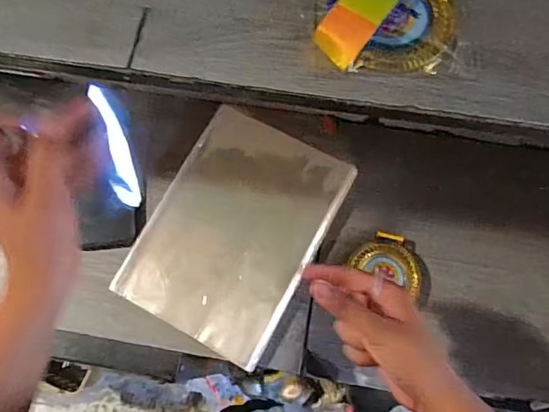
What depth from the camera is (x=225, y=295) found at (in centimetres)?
53.2

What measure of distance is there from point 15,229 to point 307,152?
1.100ft

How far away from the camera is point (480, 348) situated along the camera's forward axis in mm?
537

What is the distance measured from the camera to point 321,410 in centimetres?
62.9

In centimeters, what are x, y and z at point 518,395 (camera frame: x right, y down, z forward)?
(26.5, 20.5, 52.1)

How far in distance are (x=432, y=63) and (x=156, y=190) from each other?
0.375m

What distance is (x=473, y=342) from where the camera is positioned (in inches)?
21.17

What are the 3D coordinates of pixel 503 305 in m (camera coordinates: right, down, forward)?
(0.262, 0.114, 0.549)

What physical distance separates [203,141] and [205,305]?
191mm

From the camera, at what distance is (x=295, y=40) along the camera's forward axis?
311mm

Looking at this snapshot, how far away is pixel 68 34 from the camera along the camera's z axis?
313 millimetres

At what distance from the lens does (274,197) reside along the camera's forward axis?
56.1cm

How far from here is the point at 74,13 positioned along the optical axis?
12.53 inches

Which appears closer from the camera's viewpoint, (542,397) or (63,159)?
(63,159)

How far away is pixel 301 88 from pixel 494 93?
119 millimetres

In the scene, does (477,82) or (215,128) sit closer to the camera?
(477,82)

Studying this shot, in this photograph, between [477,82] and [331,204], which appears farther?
[331,204]

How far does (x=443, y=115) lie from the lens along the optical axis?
29.2cm

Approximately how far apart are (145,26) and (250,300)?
1.026 ft

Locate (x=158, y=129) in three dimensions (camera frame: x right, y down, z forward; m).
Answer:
(-0.138, -0.091, 0.570)

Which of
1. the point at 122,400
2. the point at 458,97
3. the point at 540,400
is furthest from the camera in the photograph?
the point at 122,400

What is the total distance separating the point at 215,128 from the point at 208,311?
0.701 ft

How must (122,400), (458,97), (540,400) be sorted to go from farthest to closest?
(122,400)
(540,400)
(458,97)
